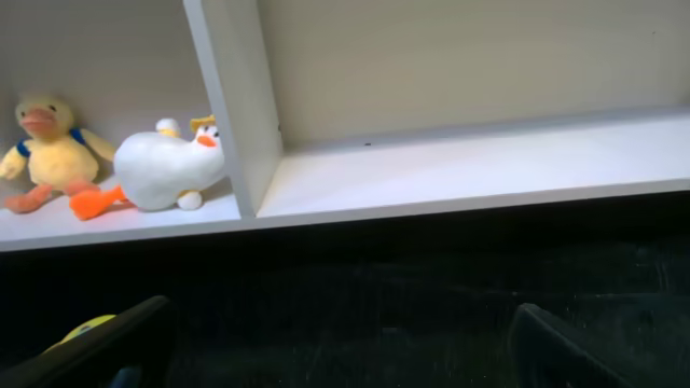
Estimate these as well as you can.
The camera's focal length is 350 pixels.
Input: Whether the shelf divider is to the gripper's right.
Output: nope
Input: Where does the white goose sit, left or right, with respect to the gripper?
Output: left
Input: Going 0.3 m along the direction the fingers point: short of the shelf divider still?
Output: nope
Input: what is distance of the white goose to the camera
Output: 0.325 m
